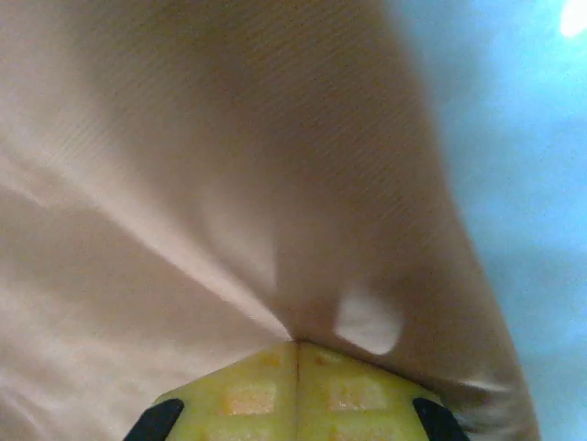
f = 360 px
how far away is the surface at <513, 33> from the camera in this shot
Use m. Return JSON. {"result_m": 0.068}
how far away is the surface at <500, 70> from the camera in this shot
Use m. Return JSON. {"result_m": 0.071}
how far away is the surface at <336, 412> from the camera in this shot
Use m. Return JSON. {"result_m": 0.063}
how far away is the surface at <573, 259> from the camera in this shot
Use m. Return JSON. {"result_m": 0.081}
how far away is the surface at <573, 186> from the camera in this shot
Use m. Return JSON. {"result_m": 0.075}
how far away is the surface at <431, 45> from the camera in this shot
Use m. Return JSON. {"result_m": 0.074}
